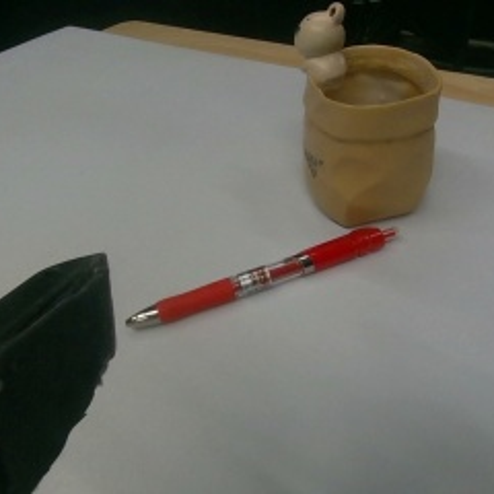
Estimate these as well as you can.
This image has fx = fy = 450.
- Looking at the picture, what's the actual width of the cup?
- Side to side, the width of the cup is about 2.7 inches.
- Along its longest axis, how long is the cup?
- From one end to the other, the cup is roughly 4.0 inches.
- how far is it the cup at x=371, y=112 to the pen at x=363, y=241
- The Euclidean distance from the cup at x=371, y=112 to the pen at x=363, y=241 measures 2.7 inches.
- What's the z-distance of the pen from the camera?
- The pen appears at a camera distance of 9.6 inches.
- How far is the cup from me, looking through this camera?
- The distance between the lens and the cup is 8.2 inches.
